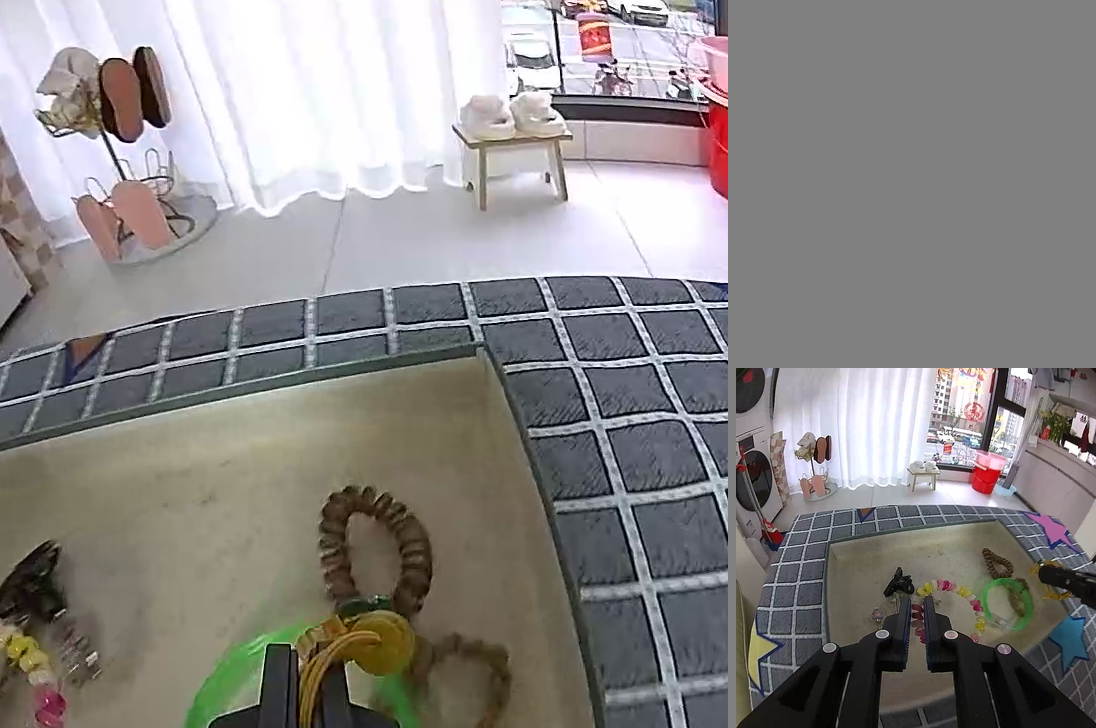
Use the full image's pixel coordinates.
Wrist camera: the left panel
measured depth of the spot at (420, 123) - 165cm
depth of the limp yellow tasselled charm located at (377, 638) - 12cm
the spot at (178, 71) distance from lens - 156cm
